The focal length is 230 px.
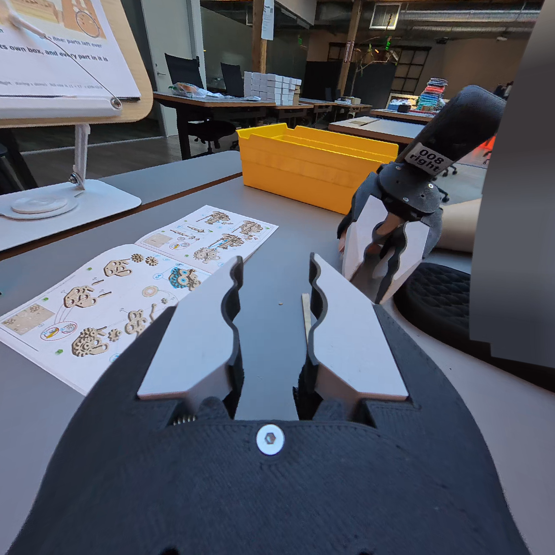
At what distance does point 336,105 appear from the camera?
4506 mm

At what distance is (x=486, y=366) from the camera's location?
0.215 meters

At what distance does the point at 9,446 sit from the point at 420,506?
217mm

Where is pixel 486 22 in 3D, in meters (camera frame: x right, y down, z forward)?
(4.219, -5.155, 4.711)

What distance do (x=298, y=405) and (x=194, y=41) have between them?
5.784 m

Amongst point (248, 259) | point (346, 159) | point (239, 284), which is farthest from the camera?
point (346, 159)

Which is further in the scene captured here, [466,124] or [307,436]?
[466,124]

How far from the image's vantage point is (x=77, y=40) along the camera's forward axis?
0.267 m

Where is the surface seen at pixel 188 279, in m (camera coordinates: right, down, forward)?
(-0.098, 0.003, 0.254)

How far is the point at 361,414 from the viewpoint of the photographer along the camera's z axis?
0.063 m

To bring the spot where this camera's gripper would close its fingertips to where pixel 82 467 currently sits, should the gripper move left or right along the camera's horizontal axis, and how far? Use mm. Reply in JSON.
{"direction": "left", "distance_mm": 41}

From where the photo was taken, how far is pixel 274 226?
1.245ft

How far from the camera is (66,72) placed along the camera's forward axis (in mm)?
261

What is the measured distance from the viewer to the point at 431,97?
451.5 centimetres

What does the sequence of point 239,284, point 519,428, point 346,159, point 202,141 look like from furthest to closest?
point 202,141, point 346,159, point 519,428, point 239,284

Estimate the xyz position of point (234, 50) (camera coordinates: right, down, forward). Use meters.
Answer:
(-0.857, -4.532, 4.647)

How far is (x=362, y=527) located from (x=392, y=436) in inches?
0.79

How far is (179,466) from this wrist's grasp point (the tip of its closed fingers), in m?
0.120

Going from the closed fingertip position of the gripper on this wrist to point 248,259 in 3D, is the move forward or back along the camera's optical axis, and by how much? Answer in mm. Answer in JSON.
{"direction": "forward", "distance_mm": 154}

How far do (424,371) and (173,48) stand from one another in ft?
18.344

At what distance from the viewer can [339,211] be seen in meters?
0.444

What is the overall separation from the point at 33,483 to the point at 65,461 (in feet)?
0.452

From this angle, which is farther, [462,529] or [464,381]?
[464,381]

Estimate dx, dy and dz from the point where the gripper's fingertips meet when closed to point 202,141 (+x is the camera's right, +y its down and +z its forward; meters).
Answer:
(-0.857, -1.534, 2.498)

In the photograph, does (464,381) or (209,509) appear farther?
(464,381)

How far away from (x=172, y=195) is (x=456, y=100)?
422 mm

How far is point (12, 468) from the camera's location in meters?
0.131
